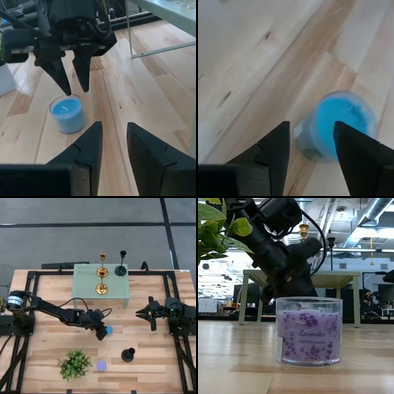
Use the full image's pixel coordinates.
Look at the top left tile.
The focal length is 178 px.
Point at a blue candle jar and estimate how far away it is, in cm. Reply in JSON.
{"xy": [68, 114], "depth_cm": 26.5}
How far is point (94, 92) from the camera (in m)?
0.368
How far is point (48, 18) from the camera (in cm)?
25.9
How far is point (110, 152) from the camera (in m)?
0.244
